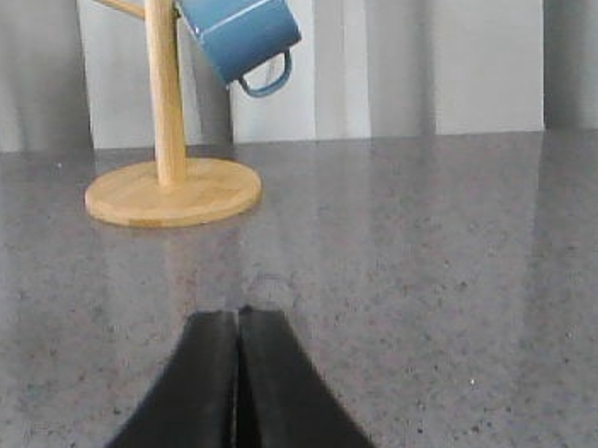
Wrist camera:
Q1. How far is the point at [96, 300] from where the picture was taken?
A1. The estimated depth of the point at [96, 300] from the camera is 46.5 cm.

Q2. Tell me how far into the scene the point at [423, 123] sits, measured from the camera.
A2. The z-distance from the camera to the point at [423, 123] is 77.6 cm.

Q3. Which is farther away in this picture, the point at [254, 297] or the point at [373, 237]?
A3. Between the point at [254, 297] and the point at [373, 237], the more distant from the lens is the point at [373, 237].

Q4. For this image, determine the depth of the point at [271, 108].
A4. The distance from the camera to the point at [271, 108] is 75.4 cm.

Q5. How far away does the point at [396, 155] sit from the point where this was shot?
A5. The estimated depth of the point at [396, 155] from the camera is 70.4 cm.

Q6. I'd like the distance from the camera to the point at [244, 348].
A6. Looking through the camera, the point at [244, 348] is about 10.2 cm away.

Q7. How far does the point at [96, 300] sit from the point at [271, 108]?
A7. The real-world distance between the point at [271, 108] and the point at [96, 300] is approximately 33.6 cm.

